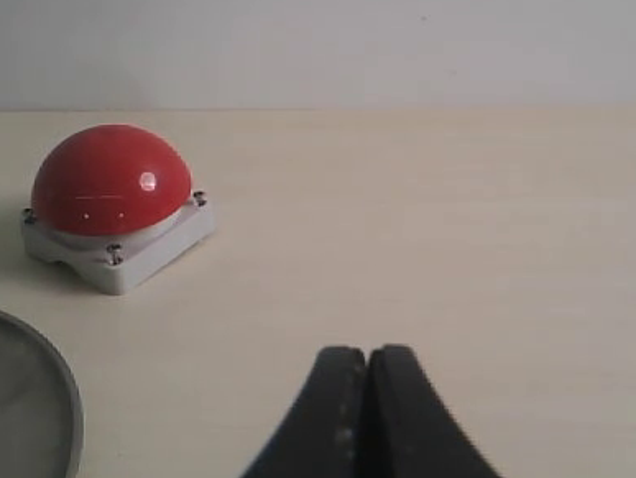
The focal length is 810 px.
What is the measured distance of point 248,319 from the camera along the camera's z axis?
1.445 feet

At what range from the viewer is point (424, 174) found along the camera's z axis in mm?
575

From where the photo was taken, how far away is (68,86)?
0.672m

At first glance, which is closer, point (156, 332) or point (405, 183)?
point (156, 332)

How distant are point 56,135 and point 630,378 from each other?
46.1cm

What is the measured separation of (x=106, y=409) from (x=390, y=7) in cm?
38.3

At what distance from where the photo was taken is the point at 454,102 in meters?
0.674

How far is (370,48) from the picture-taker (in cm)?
64.5

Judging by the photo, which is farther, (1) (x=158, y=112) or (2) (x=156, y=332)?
(1) (x=158, y=112)

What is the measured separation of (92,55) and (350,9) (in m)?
0.210

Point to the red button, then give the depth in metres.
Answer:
(110, 181), 0.447 metres

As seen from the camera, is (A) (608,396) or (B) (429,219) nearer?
(A) (608,396)

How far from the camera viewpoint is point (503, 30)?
0.633 meters

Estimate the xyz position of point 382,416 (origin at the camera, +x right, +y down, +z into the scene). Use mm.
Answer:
(8, 21, 96)

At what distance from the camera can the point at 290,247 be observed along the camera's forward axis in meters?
0.500

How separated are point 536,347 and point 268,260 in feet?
0.542

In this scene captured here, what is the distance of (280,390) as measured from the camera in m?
0.394

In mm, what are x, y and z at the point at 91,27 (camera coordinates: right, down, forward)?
(-178, -167, 639)
